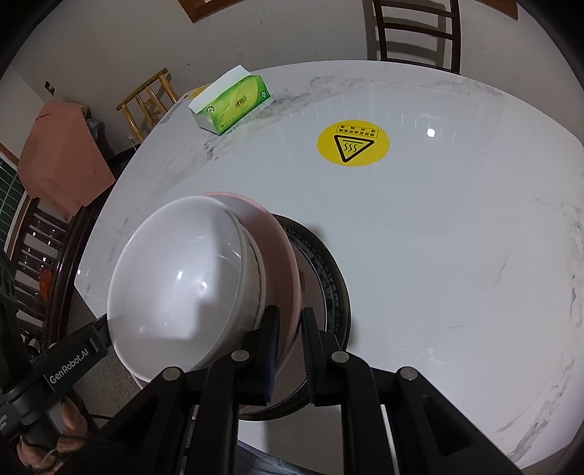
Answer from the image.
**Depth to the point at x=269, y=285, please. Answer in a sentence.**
The range from the camera to the point at x=269, y=285 is 0.119 m.

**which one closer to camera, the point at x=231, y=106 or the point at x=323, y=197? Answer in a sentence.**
From the camera's viewpoint, the closer of the point at x=231, y=106 and the point at x=323, y=197 is the point at x=323, y=197.

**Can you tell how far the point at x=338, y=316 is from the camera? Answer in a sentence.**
In camera coordinates, the point at x=338, y=316 has a depth of 0.166 m.

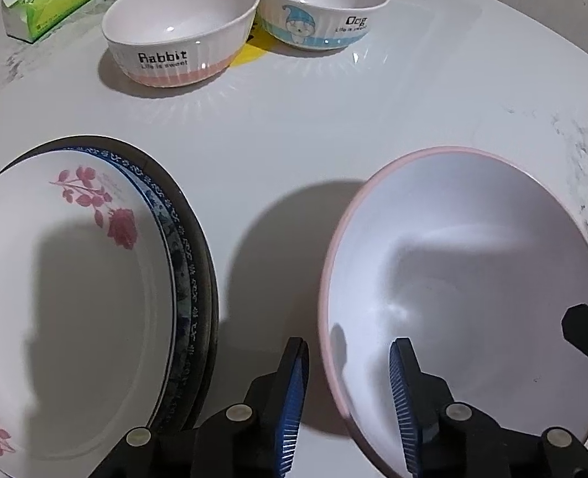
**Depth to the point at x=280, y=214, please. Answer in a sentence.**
The range from the camera to the point at x=280, y=214 is 0.202 m.

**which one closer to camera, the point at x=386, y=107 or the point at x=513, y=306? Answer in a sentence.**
From the camera's viewpoint, the closer of the point at x=386, y=107 and the point at x=513, y=306 is the point at x=513, y=306.

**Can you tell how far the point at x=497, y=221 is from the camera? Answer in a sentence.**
In camera coordinates, the point at x=497, y=221 has a depth of 0.156 m.

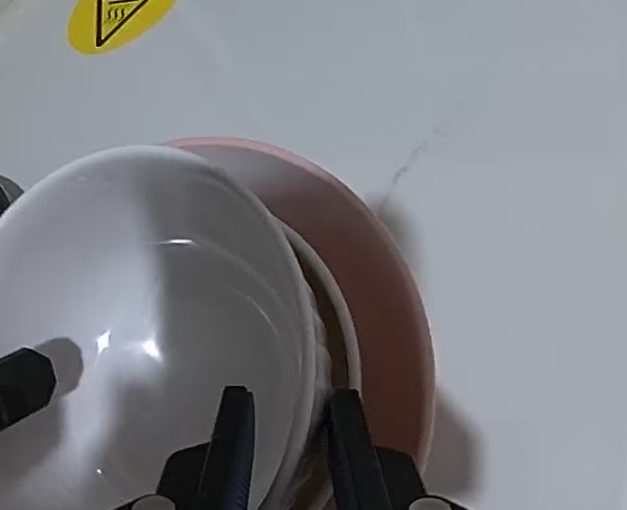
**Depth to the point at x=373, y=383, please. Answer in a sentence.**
The range from the camera to the point at x=373, y=383 is 0.129 m.

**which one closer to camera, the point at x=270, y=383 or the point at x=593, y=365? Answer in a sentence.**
From the camera's viewpoint, the closer of the point at x=270, y=383 and the point at x=593, y=365 is the point at x=270, y=383.

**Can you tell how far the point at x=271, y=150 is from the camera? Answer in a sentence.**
In camera coordinates, the point at x=271, y=150 has a depth of 0.156 m.

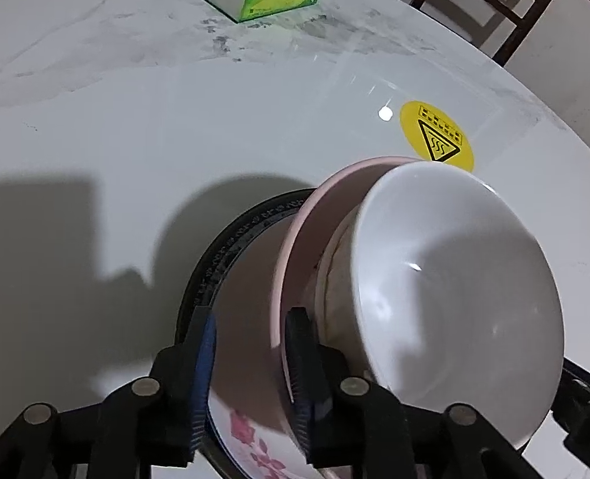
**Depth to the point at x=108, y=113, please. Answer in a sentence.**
The range from the camera to the point at x=108, y=113 is 0.232 m.

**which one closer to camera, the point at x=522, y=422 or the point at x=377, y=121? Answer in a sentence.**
From the camera's viewpoint, the closer of the point at x=522, y=422 and the point at x=377, y=121 is the point at x=522, y=422.

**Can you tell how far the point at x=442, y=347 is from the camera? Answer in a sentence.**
In camera coordinates, the point at x=442, y=347 has a depth of 0.162 m.

